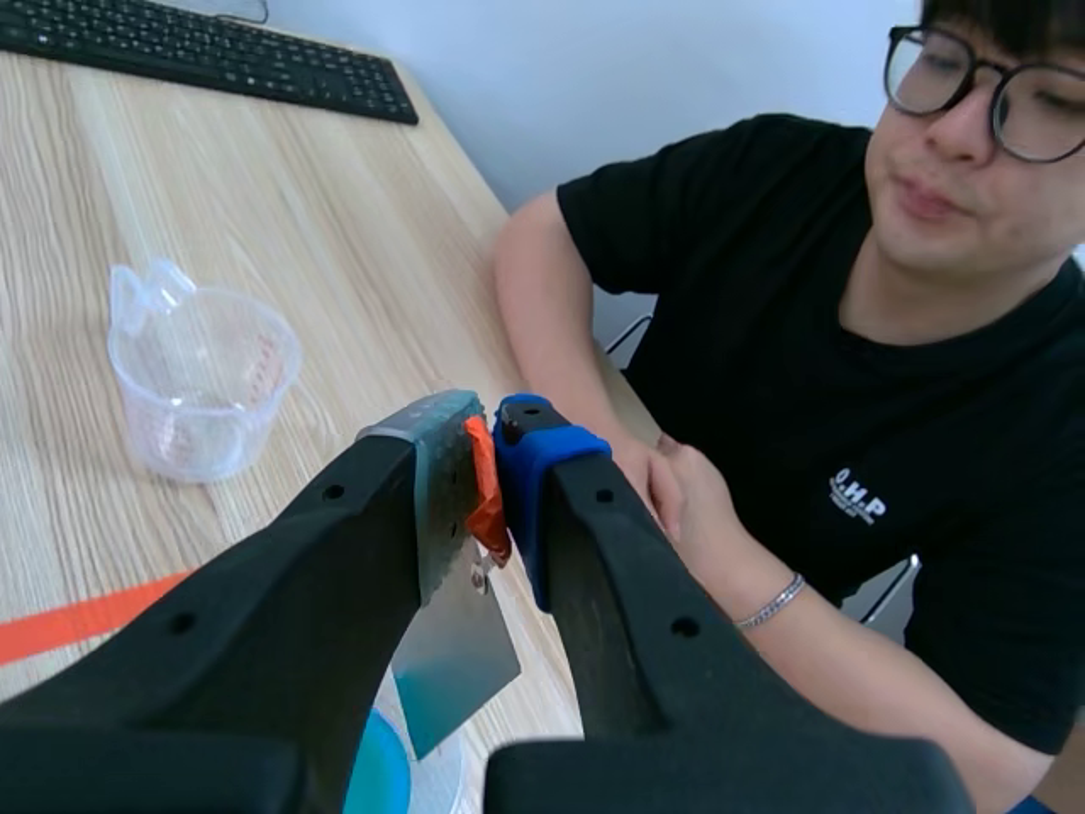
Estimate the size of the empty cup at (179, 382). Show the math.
Real size ≈ 10.7 cm
Edge pixels: (144, 464), (219, 289)
Size in pixels = √((219 - 144)² + (464 - 289)²) = 190 px
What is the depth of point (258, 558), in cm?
7.2
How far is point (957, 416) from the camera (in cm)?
49.9
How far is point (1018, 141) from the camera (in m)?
0.355
